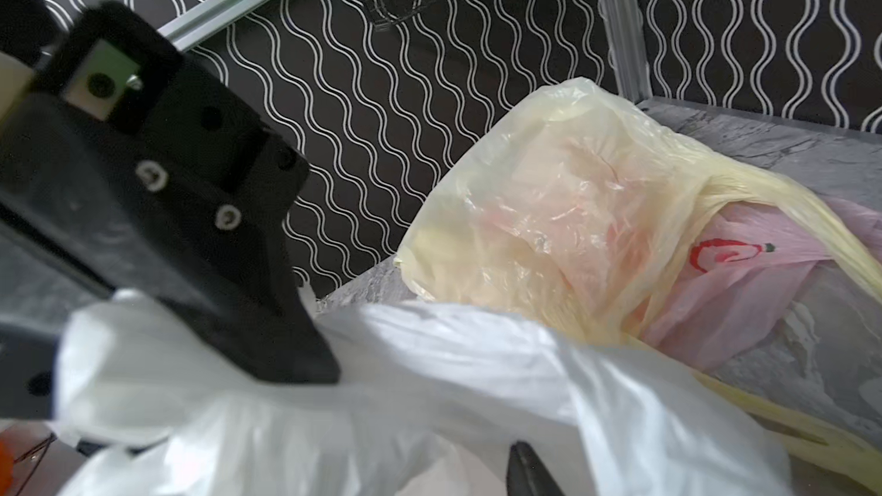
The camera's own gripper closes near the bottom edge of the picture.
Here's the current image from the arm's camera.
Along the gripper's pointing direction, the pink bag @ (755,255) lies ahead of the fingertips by 23.9 cm.
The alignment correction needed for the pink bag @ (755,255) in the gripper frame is 28.1 cm to the right and 7.2 cm down.
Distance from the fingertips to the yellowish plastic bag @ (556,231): 34.6 cm.
